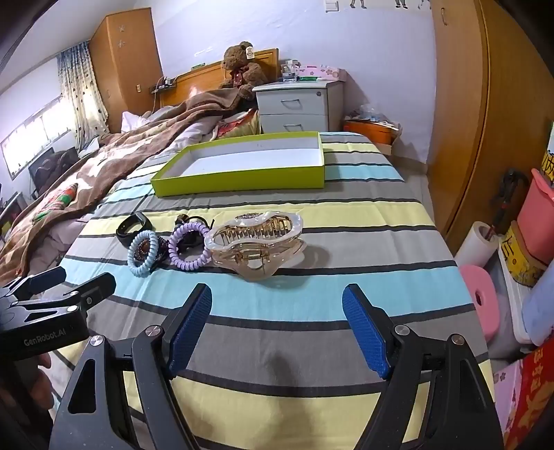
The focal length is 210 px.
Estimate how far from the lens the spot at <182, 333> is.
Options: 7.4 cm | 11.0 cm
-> 7.4 cm
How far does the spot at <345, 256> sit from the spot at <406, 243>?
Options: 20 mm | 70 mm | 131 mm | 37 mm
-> 70 mm
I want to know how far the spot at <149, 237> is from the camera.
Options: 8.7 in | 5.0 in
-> 8.7 in
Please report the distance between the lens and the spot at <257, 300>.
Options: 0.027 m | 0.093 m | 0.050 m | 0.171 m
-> 0.171 m
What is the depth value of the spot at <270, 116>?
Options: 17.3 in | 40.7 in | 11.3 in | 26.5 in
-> 40.7 in
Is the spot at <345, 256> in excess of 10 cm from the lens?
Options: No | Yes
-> Yes
